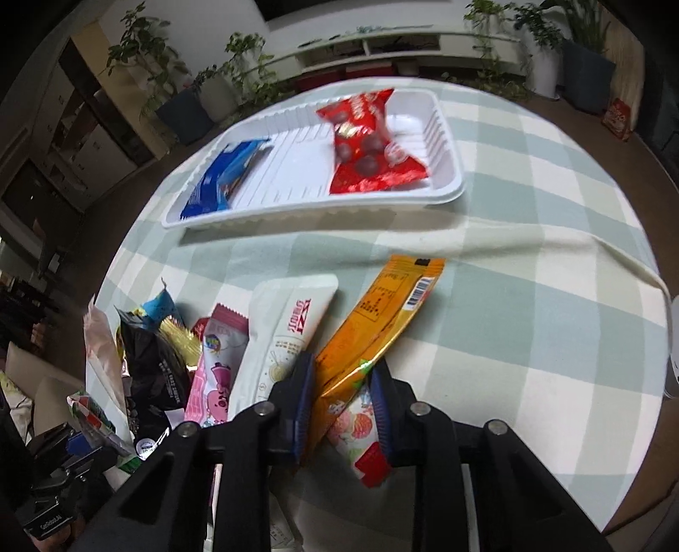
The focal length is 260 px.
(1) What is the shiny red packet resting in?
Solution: The white tray
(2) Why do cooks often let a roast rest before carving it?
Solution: Resting helps the meat hold on to its juices when it is sliced.
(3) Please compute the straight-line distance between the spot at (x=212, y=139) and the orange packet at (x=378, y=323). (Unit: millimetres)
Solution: 2317 mm.
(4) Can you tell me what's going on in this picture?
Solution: A gripper is holding an orange packet over a round table with a checked cloth, where a white tray and an assortment of colorful packages are laid out.
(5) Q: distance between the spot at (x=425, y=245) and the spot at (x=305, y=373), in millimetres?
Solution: 103 mm.
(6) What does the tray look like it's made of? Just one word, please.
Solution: Plastic
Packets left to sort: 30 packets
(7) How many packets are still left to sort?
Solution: 30 packets
